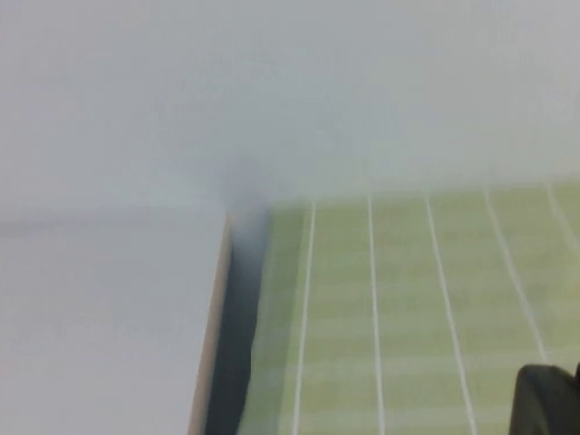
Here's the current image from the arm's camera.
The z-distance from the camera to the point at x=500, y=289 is 48.5 cm.
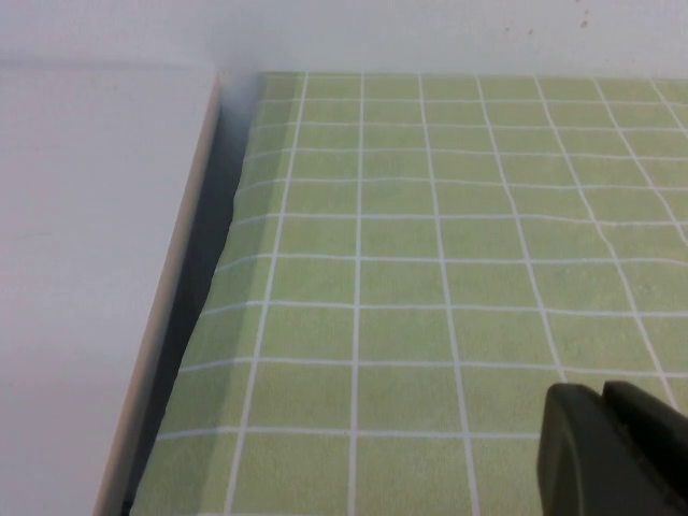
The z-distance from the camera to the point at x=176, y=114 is 53.8 cm.
